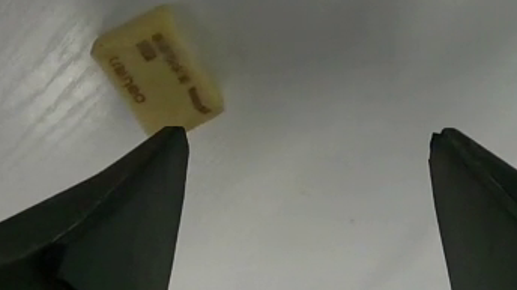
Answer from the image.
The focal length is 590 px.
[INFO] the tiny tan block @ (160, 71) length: 3.3 cm.
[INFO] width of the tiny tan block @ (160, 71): 2.1 cm.
